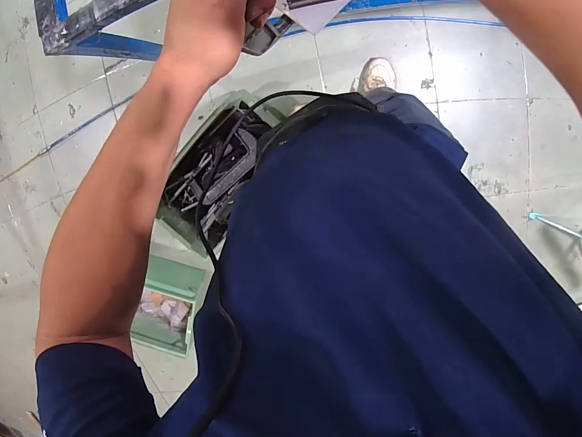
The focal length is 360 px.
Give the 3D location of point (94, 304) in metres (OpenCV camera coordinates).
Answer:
(-0.153, 0.061, 0.242)

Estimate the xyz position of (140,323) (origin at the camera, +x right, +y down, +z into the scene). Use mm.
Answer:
(-695, 454, 1485)

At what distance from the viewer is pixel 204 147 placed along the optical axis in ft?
3.833

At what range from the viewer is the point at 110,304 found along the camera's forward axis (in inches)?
10.15

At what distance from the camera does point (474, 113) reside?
1.245m

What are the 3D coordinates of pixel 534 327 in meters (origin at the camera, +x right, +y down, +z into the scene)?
(0.112, 0.047, 0.132)

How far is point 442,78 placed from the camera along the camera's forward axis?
1.205 meters

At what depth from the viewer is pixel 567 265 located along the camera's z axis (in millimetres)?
1425

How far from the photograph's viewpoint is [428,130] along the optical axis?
48.8 cm

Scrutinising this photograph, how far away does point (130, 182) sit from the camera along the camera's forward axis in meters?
0.247

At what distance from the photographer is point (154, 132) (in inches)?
9.70

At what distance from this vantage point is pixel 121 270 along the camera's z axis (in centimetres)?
26.0
